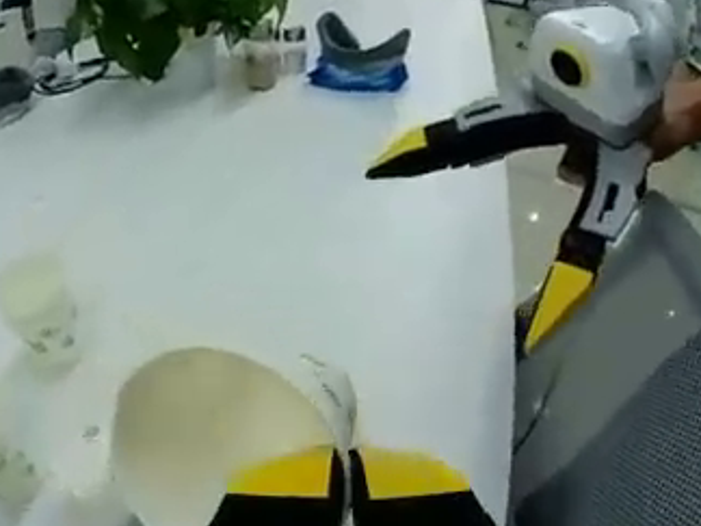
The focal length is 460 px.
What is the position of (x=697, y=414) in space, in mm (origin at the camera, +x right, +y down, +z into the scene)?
(221, 101, 218)

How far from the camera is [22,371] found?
33.9 cm

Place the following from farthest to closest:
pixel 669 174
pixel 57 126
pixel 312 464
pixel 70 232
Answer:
1. pixel 669 174
2. pixel 57 126
3. pixel 70 232
4. pixel 312 464

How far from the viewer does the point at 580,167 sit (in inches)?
10.85

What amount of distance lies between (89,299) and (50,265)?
0.293 ft

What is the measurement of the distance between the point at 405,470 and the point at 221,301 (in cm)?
35.0

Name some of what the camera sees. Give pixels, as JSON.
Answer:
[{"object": "grey mesh chair", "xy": [658, 470]}]

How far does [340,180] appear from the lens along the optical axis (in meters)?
0.57

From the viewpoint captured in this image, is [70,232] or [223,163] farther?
[223,163]

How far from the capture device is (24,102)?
0.74 metres

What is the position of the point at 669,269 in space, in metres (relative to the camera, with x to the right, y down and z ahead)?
(0.234, 0.009, 0.277)

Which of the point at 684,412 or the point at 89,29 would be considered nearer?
the point at 684,412

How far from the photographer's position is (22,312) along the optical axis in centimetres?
29.2

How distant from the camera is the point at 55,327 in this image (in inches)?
12.49

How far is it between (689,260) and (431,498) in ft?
0.95

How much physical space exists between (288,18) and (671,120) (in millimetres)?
1158

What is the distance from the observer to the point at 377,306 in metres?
0.42

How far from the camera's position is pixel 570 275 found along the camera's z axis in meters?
0.23
